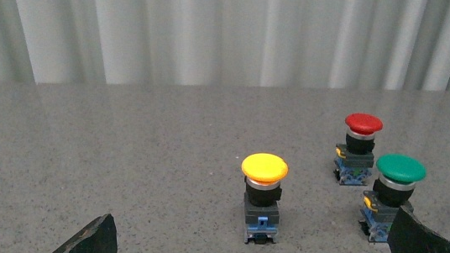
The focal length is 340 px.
Q: How much farther forward along the tool axis is the yellow button near (264, 195) than the fingertips? In millimeters, please.
A: 142 mm
Q: Say how far the tool tip is from the green-capped button near (394, 193). In millimeters, please.
A: 222 mm
Q: How far do I shift left or right to line up with the yellow button near (264, 195)? In millimeters, please.
A: right: 29 mm
